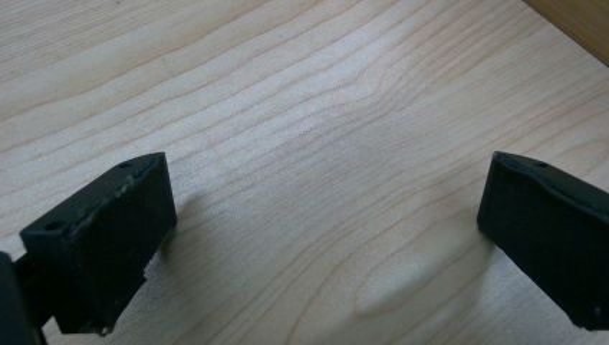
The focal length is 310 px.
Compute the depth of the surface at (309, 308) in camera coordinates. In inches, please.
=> around 3.4 in
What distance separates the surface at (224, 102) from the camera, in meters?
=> around 0.110 m
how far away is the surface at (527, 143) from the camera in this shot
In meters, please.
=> around 0.105 m
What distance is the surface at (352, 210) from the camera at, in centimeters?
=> around 9.6 cm
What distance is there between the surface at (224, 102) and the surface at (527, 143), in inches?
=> around 4.1 in
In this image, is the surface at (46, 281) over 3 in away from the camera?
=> nope
